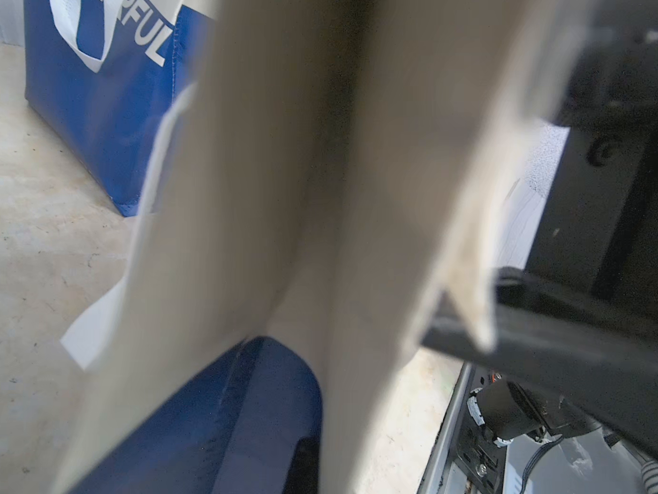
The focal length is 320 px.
1. How much reach is still needed along the approach axis to get level with the white handle at (70, 1)?
a) 12.4 cm
b) 5.9 cm
c) 25.9 cm
c
2. In this wrist-cam shot, is the white handle at (70, 1) on the left or the right side of the fingers?
a) right
b) left
b
3. In the wrist image, what vertical offset does the white handle at (70, 1) have from the end effector's pointing axis?
a) 15.0 cm up
b) 15.0 cm down
a
